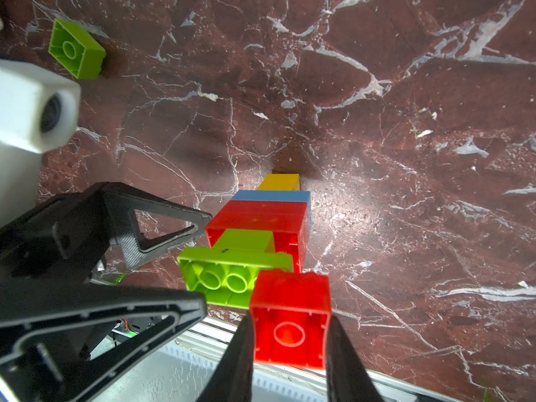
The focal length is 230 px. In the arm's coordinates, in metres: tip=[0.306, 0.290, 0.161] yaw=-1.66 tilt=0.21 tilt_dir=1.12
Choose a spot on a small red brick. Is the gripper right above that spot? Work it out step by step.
Small red brick: pixel (290, 306)
Where the gripper would land: (290, 325)
Gap right in the picture ≈ 0.001 m
Gap up in the picture ≈ 0.013 m
Picture right, in the arm's axes = (cos(yaw), sin(yaw)) = (cos(-1.66), sin(-1.66)) = (-0.089, -0.996)
Picture up, in the arm's axes = (-sin(yaw), cos(yaw)) = (0.996, -0.089)
Move = gap right × picture right + gap up × picture up = 0.001 × (-0.089, -0.996) + 0.013 × (0.996, -0.089) = (0.013, -0.002) m
New position = tip + move = (0.306, 0.290) + (0.013, -0.002) = (0.319, 0.288) m
Distance to move = √(0.013² + (-0.002)²) = 0.013 m
Lined up (within 0.02 m)? 0.013 < 0.02, so yes
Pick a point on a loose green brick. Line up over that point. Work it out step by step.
Loose green brick: pixel (76, 48)
Where the gripper would land: (290, 325)
Gap right in the picture ≈ -0.225 m
Gap up in the picture ≈ 0.120 m
Picture right, in the arm's axes = (cos(yaw), sin(yaw)) = (cos(-1.66), sin(-1.66)) = (-0.089, -0.996)
Picture up, in the arm's axes = (-sin(yaw), cos(yaw)) = (0.996, -0.089)
Move = gap right × picture right + gap up × picture up = -0.225 × (-0.089, -0.996) + 0.120 × (0.996, -0.089) = (0.140, 0.213) m
New position = tip + move = (0.306, 0.290) + (0.140, 0.213) = (0.446, 0.503) m
Distance to move = √(0.140² + 0.213²) = 0.255 m
Lined up before moving (within 0.02 m)? 0.255 ≥ 0.02, so no
